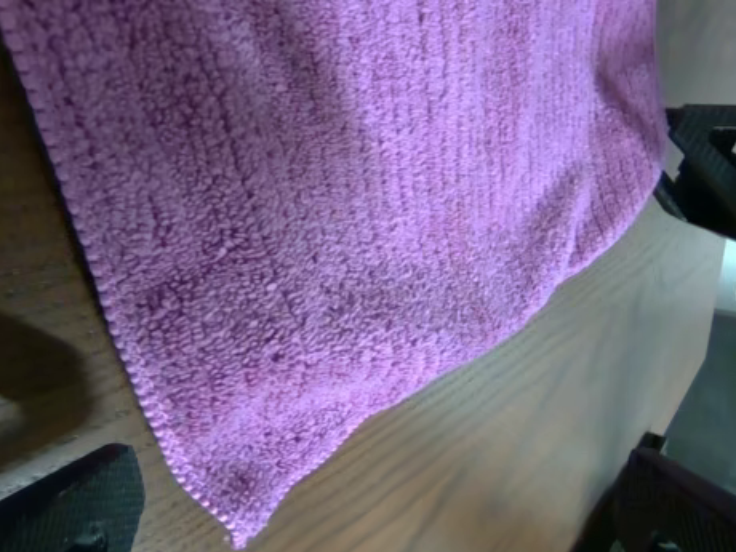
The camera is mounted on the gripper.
What left/right and up/down correction puts the purple cloth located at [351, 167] dead ahead of the jaws? Reply in plain English. Lining up the fingers on the purple cloth means moving them 0.6 centimeters left and 3.9 centimeters up.
How far does the hand have to reach forward to get level with the purple cloth? Reply in plain English. Along where the gripper points, the separation between its tips and the purple cloth is 7.2 centimeters.
